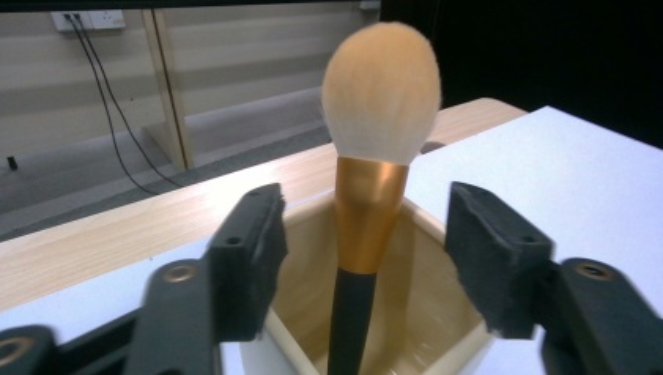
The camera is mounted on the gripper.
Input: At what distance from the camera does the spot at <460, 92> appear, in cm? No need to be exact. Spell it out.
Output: one hundred twenty-eight centimetres
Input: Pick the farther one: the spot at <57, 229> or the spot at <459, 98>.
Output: the spot at <459, 98>
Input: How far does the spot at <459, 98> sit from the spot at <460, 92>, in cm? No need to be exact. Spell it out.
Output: three centimetres
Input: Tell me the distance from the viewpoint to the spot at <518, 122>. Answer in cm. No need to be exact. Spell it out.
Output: fifty centimetres
